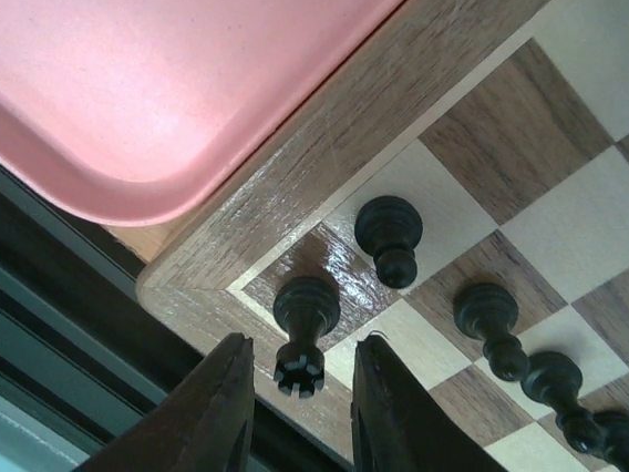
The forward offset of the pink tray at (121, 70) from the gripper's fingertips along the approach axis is 0.049 metres.
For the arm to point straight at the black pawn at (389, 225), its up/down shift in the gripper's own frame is 0.026 metres up.
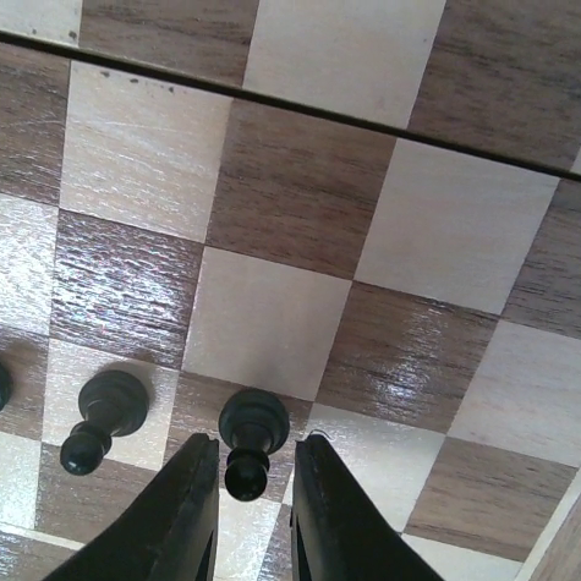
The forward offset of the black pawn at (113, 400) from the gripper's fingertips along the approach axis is 0.011 metres.
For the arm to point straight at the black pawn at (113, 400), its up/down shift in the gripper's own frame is 0.006 metres up.
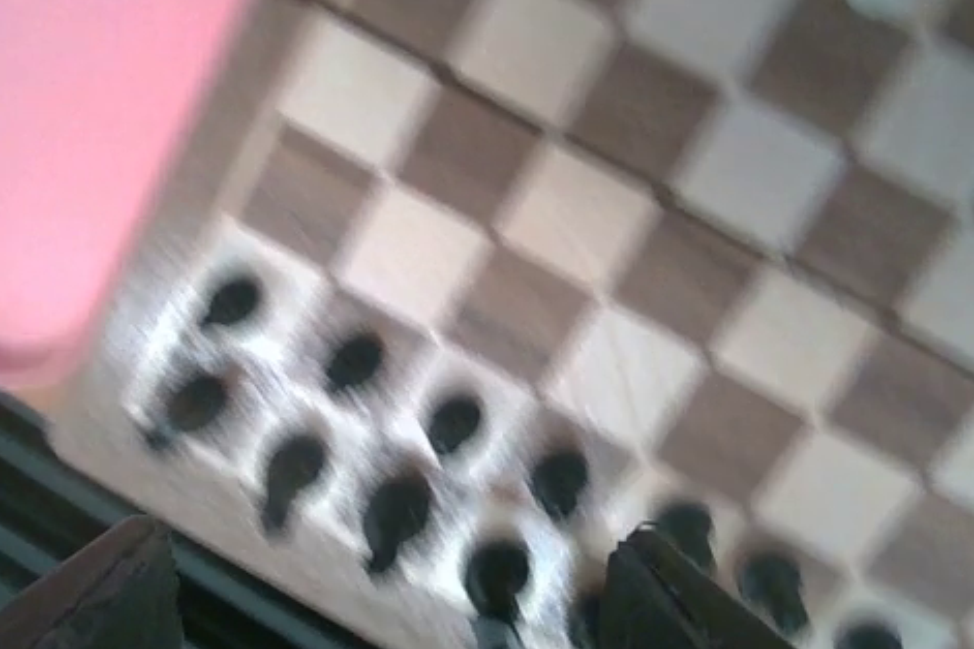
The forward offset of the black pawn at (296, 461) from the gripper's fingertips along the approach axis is 0.104 metres.
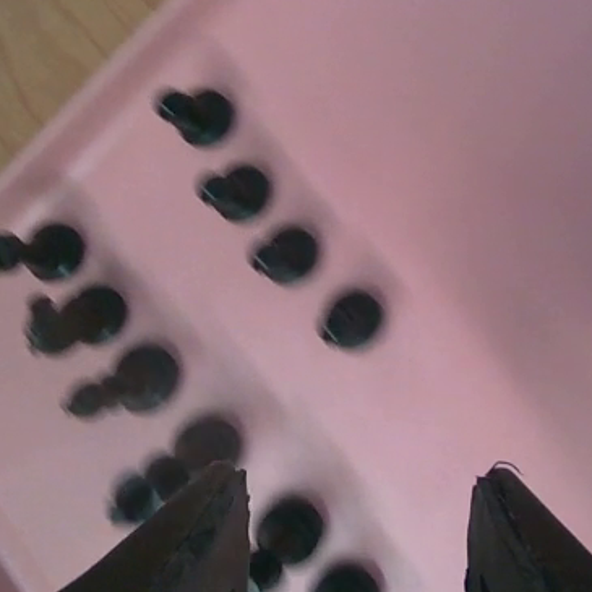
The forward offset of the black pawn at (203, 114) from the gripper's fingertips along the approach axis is 0.092 metres.
